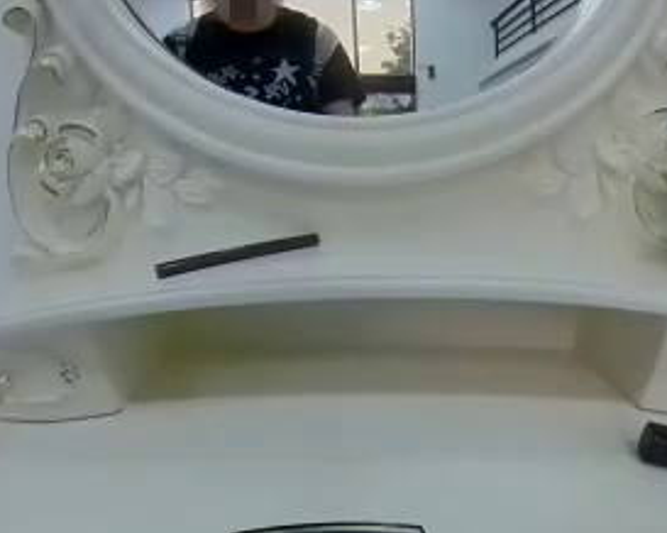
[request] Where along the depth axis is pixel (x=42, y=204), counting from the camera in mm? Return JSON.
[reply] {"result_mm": 314}
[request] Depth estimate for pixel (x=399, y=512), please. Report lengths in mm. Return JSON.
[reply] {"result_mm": 141}
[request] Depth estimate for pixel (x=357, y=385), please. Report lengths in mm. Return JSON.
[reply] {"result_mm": 259}
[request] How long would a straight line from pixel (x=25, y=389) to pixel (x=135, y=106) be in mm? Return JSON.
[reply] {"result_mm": 233}
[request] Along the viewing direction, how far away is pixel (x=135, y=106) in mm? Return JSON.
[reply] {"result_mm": 285}
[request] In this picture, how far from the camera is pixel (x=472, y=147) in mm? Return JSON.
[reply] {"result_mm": 276}
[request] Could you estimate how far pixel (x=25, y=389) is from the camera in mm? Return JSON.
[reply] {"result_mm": 219}
